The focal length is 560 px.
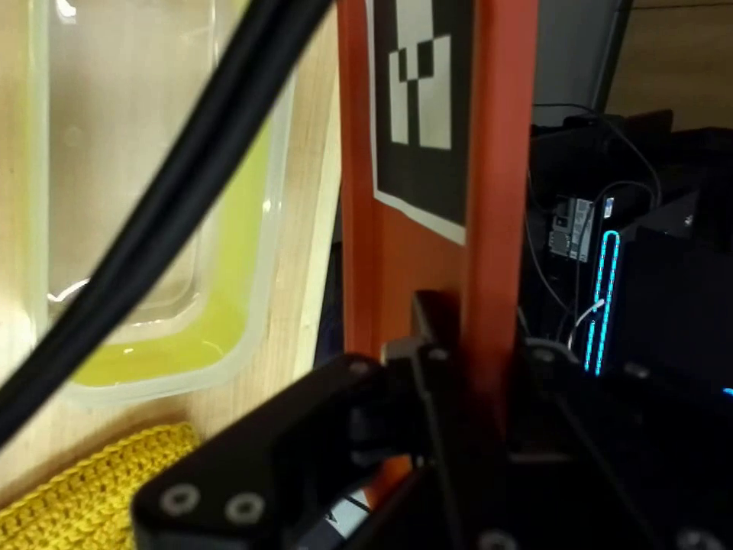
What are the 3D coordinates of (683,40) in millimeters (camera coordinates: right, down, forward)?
(1220, -901, 2171)

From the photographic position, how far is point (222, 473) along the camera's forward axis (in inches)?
3.48

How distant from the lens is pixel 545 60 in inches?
85.18

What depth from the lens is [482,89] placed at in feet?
0.34

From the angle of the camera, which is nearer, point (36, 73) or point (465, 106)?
point (465, 106)

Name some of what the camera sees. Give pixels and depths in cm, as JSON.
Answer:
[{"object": "container", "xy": [234, 321], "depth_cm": 32.3}, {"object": "lid", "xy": [409, 270], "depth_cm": 18.0}]

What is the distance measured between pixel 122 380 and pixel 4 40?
16.7 centimetres

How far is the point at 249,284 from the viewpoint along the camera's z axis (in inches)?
12.38

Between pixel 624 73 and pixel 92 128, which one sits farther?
pixel 624 73

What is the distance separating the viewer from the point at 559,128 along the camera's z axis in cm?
91.3

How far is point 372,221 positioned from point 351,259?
20 millimetres

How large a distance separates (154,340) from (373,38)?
8.54 inches

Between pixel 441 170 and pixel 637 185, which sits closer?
pixel 441 170

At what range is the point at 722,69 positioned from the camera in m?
2.08

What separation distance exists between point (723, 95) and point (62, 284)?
2415mm

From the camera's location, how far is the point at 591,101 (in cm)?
245.5

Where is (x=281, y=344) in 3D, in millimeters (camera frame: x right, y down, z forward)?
(-62, 51, 410)

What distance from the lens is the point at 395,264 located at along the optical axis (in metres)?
0.20
